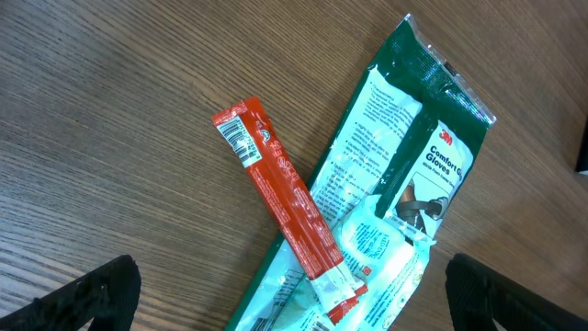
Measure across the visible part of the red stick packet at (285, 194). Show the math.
Physical size: about 15.1 cm
Edges: (232, 105), (352, 306)
Size in the image = sqrt((352 - 232)^2 + (306 - 105)^2) = 234 px
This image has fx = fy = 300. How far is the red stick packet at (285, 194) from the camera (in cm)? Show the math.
Distance from the camera = focal length * physical size / size in the image = 300 * 15.1 / 234 = 19.4 cm
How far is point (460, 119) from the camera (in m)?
0.250
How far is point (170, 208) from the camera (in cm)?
18.7
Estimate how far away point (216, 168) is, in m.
0.195
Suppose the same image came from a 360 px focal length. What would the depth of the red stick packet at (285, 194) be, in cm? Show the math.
Distance from the camera = focal length * physical size / size in the image = 360 * 15.1 / 234 = 23.2 cm
